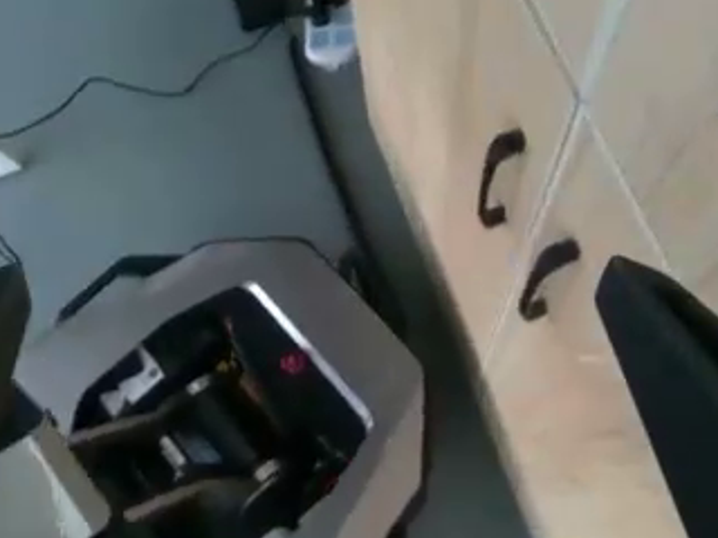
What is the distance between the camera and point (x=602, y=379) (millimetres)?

504 millimetres

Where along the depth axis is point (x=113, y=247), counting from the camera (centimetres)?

117.8 centimetres

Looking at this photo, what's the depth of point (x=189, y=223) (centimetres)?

118.2 centimetres

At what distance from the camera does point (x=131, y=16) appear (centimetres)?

128.4 centimetres

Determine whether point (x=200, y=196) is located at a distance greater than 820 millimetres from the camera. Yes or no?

yes

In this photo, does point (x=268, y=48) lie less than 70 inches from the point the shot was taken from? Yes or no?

yes

